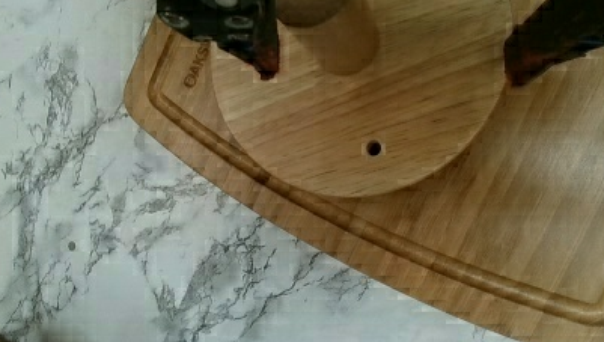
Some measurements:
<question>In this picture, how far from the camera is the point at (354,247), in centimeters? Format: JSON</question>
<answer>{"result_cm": 23.6}</answer>
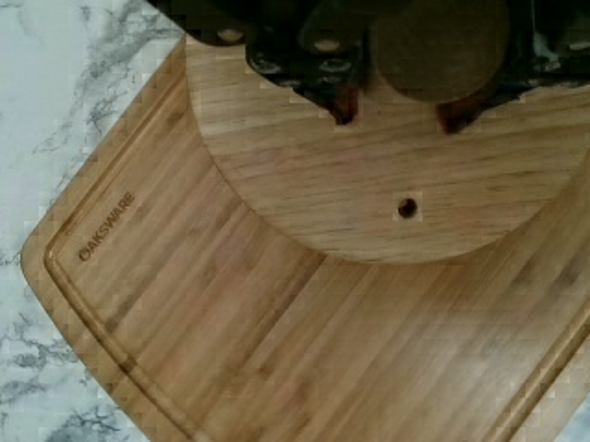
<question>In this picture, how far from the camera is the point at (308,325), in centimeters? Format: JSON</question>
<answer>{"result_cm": 30.1}</answer>
